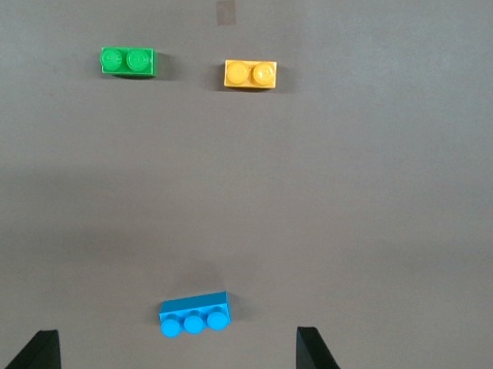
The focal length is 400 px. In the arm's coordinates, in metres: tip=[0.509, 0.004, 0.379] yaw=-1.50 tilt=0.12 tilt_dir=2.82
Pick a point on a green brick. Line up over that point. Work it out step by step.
Green brick: pixel (121, 61)
Going straight down, the gripper lands at: (211, 173)
Gap right in the image ≈ -0.104 m
Gap up in the image ≈ 0.145 m
Image right, in the arm's axes = (cos(yaw), sin(yaw)) = (cos(-1.50), sin(-1.50)) = (0.071, -0.997)
Image up, in the arm's axes = (-sin(yaw), cos(yaw)) = (0.997, 0.071)
Move = gap right × image right + gap up × image up = -0.104 × (0.071, -0.997) + 0.145 × (0.997, 0.071) = (0.137, 0.114) m
Goal = tip + move = (0.509, 0.004) + (0.137, 0.114) = (0.646, 0.118) m
Distance to move = √(0.137² + 0.114²) = 0.178 m
Lined up already (within 0.02 m)? 0.178 ≥ 0.02, so no
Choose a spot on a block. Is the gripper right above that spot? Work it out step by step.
Block: pixel (196, 313)
Going straight down, the gripper lands at: (211, 173)
Gap right in the image ≈ -0.022 m
Gap up in the image ≈ -0.186 m
Image right, in the arm's axes = (cos(yaw), sin(yaw)) = (cos(-1.50), sin(-1.50)) = (0.071, -0.997)
Image up, in the arm's axes = (-sin(yaw), cos(yaw)) = (0.997, 0.071)
Move = gap right × image right + gap up × image up = -0.022 × (0.071, -0.997) + (-0.186) × (0.997, 0.071) = (-0.187, 0.009) m
Goal = tip + move = (0.509, 0.004) + (-0.187, 0.009) = (0.322, 0.013) m
Distance to move = √((-0.187)² + 0.009²) = 0.187 m
Lined up (within 0.02 m)? 0.187 ≥ 0.02, so no
